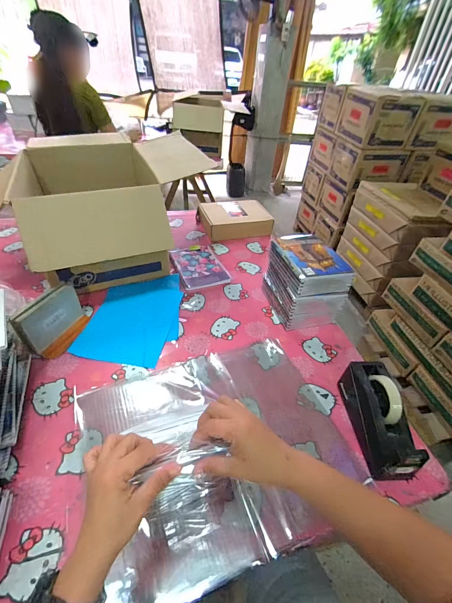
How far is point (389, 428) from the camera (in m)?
0.510
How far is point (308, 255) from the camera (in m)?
0.756
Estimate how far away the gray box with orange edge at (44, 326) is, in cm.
67.5
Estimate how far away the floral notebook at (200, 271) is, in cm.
96.9
